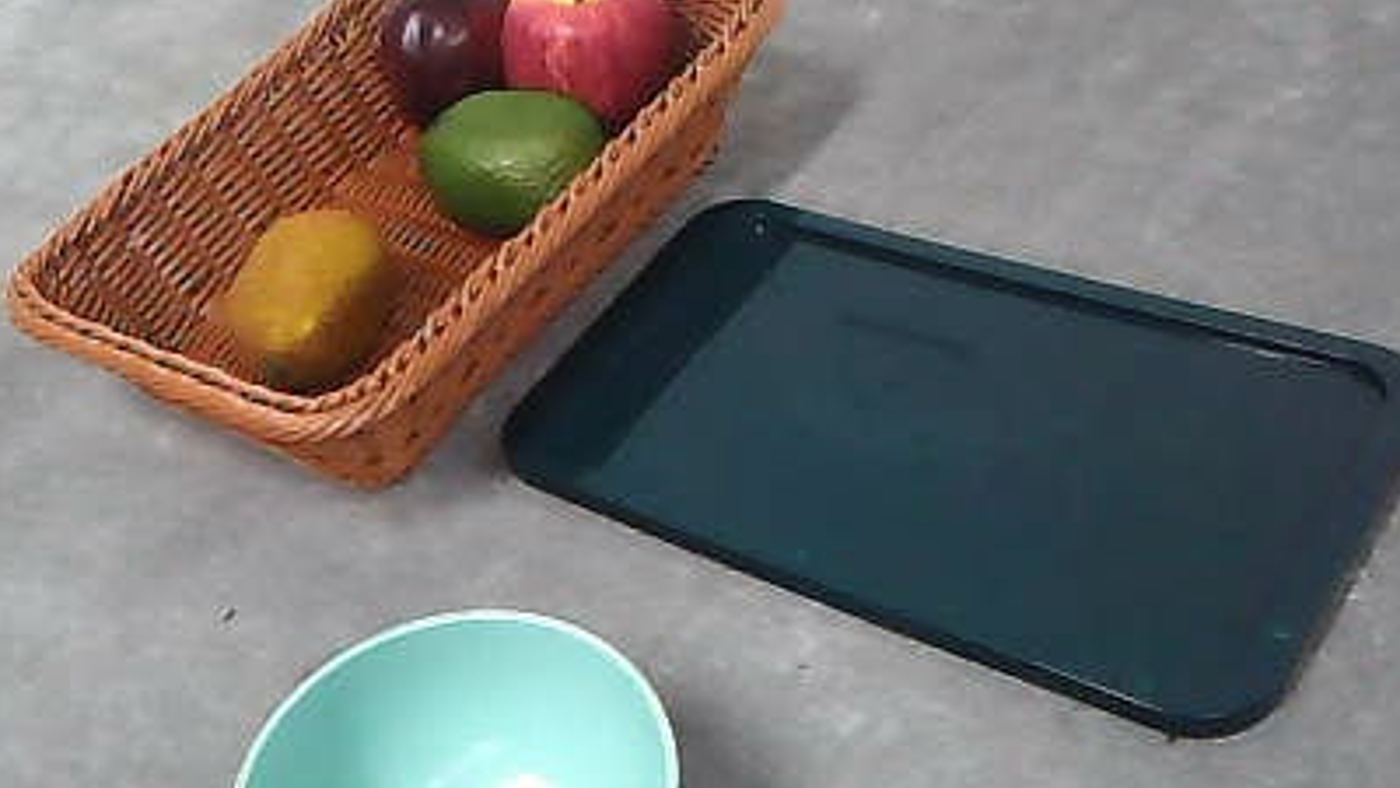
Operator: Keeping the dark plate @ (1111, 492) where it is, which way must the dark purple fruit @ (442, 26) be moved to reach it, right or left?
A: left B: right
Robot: B
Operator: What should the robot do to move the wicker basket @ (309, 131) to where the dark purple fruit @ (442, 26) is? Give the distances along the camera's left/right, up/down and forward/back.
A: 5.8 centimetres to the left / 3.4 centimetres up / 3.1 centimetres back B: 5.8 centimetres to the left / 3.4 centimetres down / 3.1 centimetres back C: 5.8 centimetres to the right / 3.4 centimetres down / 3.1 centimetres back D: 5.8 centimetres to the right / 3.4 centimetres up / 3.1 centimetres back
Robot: D
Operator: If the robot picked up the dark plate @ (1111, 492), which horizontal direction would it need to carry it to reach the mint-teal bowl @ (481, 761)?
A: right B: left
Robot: B
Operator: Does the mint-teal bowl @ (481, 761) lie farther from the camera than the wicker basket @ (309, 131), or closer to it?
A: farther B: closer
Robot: B
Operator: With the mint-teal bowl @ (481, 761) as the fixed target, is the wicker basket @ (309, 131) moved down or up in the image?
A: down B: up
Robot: A
